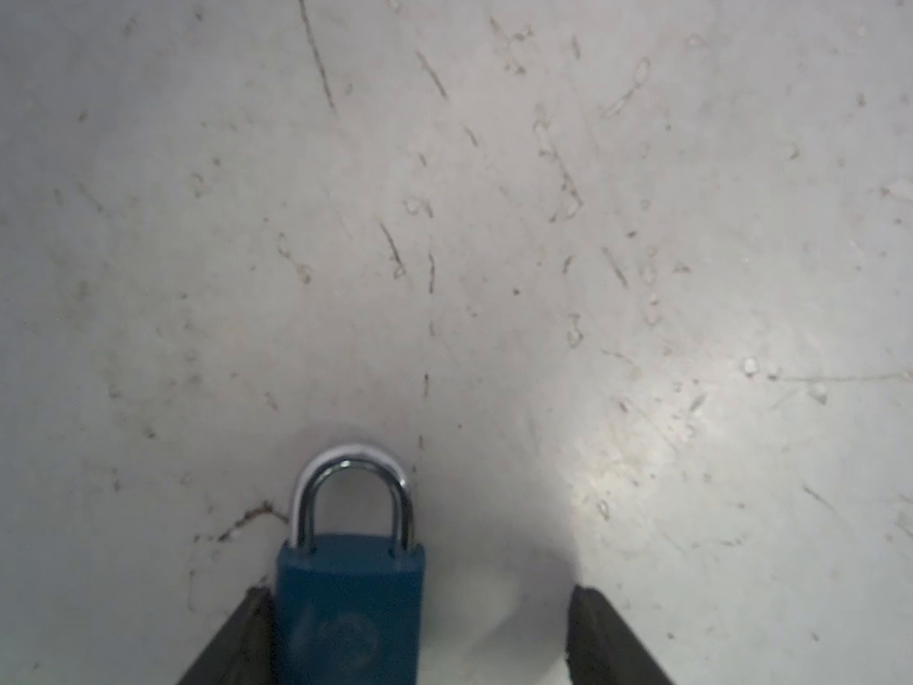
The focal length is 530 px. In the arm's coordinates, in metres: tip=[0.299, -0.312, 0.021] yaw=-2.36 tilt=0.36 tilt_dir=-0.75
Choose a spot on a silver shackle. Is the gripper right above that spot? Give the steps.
Silver shackle: at (346, 456)
Going straight down, the gripper lands at: (425, 627)
Error right in the image: about -0.014 m
Error up in the image: about 0.029 m
Image right, in the arm's axes = (cos(yaw), sin(yaw)) = (cos(-2.36), sin(-2.36)) = (-0.710, -0.704)
Image up, in the arm's axes = (-sin(yaw), cos(yaw)) = (0.704, -0.710)
Move = error right * image right + error up * image up = -0.014 * (-0.710, -0.704) + 0.029 * (0.704, -0.710) = (0.030, -0.011) m
Target = tip + move = (0.299, -0.312) + (0.030, -0.011) = (0.329, -0.323) m
Length of the move = sqrt(0.030^2 + (-0.011)^2) = 0.032 m
Lined up (within 0.02 m)? 0.032 >= 0.02, so no
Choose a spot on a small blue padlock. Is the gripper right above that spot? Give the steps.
Small blue padlock: at (346, 577)
Going straight down, the gripper lands at: (425, 627)
Error right in the image: about -0.013 m
Error up in the image: about 0.013 m
Image right, in the arm's axes = (cos(yaw), sin(yaw)) = (cos(-2.36), sin(-2.36)) = (-0.710, -0.704)
Image up, in the arm's axes = (-sin(yaw), cos(yaw)) = (0.704, -0.710)
Move = error right * image right + error up * image up = -0.013 * (-0.710, -0.704) + 0.013 * (0.704, -0.710) = (0.018, 0.000) m
Target = tip + move = (0.299, -0.312) + (0.018, 0.000) = (0.317, -0.312) m
Length of the move = sqrt(0.018^2 + 0.000^2) = 0.018 m
Lined up (within 0.02 m)? 0.018 < 0.02, so yes
